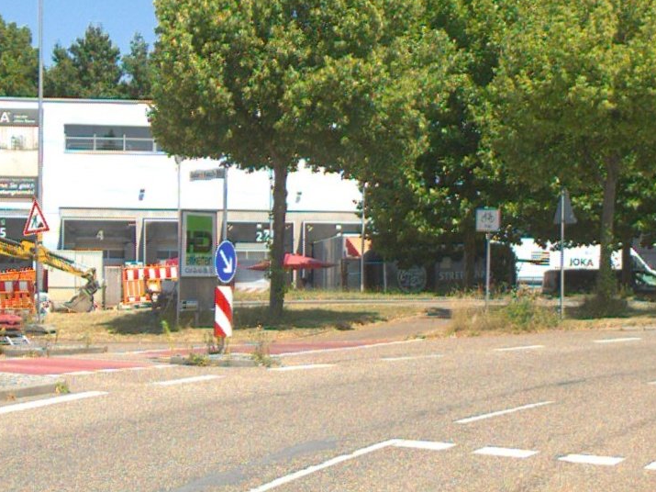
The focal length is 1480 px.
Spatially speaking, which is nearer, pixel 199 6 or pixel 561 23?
pixel 199 6

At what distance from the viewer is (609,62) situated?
32.6 metres

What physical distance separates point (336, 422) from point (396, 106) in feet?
55.4

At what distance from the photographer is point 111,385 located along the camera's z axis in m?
17.7

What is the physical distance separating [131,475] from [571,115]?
77.4 feet

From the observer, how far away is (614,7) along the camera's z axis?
1312 inches

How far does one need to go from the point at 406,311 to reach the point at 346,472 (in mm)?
24999

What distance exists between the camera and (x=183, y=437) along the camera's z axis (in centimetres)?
1326

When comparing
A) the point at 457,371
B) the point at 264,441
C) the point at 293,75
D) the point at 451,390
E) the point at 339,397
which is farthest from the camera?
the point at 293,75

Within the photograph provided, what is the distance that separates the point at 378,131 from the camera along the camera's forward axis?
109 ft

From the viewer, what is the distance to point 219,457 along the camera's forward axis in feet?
39.7

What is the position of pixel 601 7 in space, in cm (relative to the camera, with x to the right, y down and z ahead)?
(583, -487, 3252)

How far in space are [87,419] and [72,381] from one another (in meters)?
3.94

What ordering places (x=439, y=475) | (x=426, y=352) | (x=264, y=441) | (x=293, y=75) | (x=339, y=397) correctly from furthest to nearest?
(x=293, y=75) > (x=426, y=352) > (x=339, y=397) > (x=264, y=441) > (x=439, y=475)

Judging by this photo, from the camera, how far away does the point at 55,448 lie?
483 inches

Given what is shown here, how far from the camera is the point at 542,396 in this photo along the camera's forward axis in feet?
59.6

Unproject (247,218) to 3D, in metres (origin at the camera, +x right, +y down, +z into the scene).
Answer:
(-3.87, -1.29, 70.88)

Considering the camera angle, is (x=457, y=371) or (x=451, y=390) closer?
(x=451, y=390)

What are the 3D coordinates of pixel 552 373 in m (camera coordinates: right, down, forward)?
(3.18, 1.72, 21.34)

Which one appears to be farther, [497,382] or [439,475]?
[497,382]

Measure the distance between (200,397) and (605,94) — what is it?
18006 mm

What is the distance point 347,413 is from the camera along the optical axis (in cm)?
1565

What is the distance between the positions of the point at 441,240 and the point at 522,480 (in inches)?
1381
